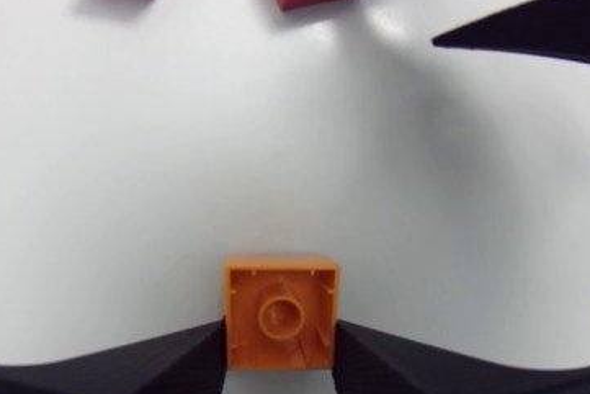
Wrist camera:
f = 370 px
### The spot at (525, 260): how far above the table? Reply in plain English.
Its height is 0.0 cm.

